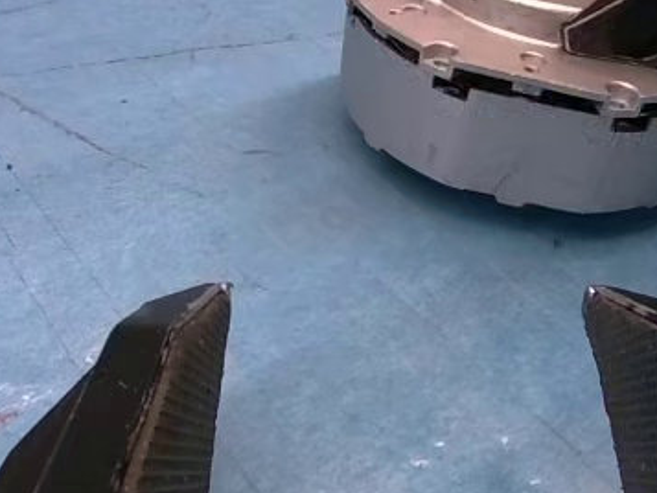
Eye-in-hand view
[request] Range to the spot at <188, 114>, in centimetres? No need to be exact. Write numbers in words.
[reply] Nineteen centimetres
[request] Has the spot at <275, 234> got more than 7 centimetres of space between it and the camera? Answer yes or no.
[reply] Yes
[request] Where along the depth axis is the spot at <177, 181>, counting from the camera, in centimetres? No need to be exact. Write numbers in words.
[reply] Seventeen centimetres
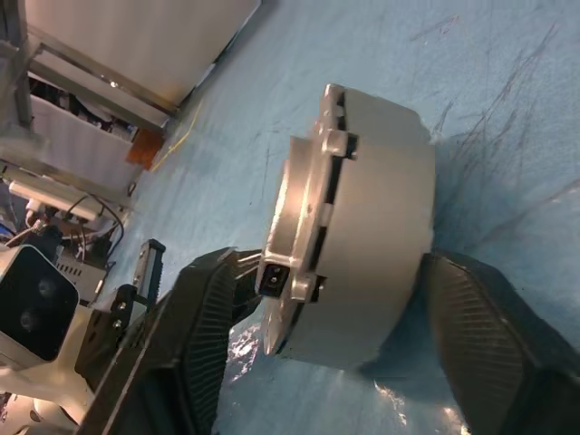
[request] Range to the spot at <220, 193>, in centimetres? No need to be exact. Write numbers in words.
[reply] Thirty-six centimetres
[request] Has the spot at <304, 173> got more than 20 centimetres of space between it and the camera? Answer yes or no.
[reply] No
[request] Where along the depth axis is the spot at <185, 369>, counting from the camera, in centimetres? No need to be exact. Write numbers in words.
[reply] Six centimetres
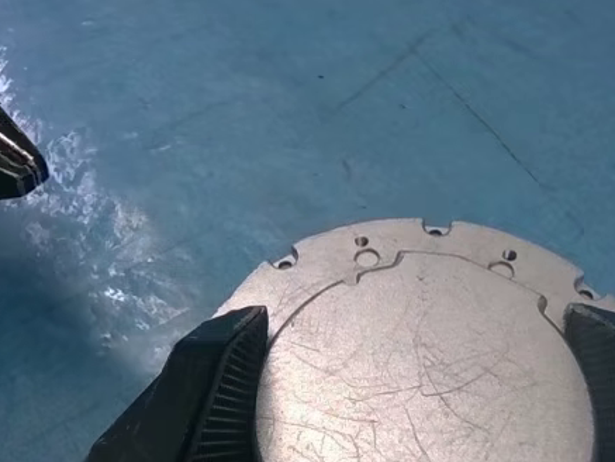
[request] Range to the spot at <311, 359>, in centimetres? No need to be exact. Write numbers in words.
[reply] Ten centimetres
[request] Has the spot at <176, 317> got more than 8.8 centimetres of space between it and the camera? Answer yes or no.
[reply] Yes
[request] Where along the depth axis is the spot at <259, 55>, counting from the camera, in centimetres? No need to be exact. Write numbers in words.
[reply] Twenty-three centimetres
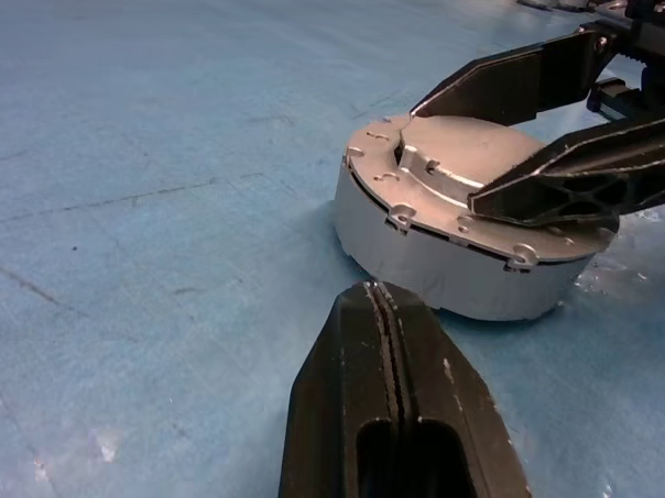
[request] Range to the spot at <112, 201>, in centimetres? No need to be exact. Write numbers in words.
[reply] Sixteen centimetres
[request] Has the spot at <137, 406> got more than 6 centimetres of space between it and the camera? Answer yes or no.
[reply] Yes
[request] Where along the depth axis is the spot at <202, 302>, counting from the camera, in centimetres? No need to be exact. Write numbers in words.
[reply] Thirteen centimetres
